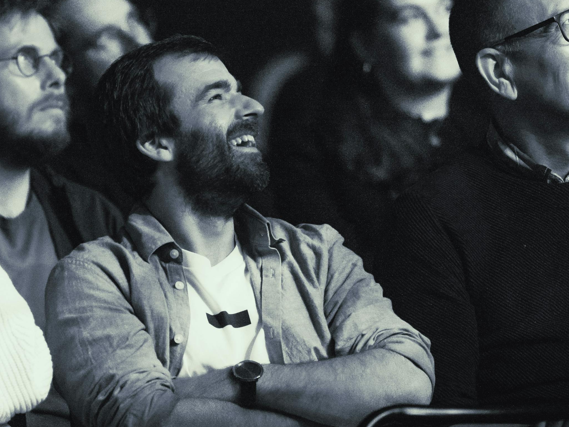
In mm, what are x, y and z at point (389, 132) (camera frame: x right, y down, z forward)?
(278, -216, 5582)

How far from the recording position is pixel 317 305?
490 centimetres

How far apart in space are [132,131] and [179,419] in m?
1.03

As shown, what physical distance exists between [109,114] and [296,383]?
1053 mm

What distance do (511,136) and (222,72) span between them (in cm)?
75

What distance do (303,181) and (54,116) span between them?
0.67 m

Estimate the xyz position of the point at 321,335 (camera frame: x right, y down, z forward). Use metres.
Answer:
(0.09, 0.28, 4.85)

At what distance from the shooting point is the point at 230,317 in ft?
16.0

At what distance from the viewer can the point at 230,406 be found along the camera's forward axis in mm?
4479

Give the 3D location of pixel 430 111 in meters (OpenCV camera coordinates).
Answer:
(0.39, -0.27, 5.56)

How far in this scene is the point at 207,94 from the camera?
16.9ft

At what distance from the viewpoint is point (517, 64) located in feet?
17.5

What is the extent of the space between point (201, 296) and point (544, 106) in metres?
1.06

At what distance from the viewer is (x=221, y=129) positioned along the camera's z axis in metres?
5.11

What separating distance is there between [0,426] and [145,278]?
0.47 m

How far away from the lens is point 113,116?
5203mm

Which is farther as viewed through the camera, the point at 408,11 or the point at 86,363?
the point at 408,11

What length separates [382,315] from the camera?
4.85 meters

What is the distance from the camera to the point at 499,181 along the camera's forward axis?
17.1 feet

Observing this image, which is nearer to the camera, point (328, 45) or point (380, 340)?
point (380, 340)

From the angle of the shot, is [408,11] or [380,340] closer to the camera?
[380,340]
